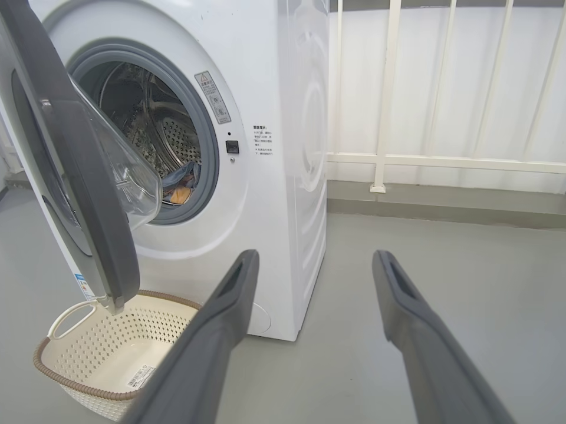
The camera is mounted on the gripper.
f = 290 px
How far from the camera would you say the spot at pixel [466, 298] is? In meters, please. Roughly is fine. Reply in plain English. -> 0.71m.
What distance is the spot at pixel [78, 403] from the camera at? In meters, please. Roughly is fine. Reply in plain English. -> 0.57m, roughly.
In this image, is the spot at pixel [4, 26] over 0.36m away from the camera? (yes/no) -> No.
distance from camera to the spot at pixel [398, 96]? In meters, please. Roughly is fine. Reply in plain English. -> 1.05m from the camera.
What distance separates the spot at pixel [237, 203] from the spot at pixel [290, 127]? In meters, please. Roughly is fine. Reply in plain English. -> About 0.16m, straight-line.
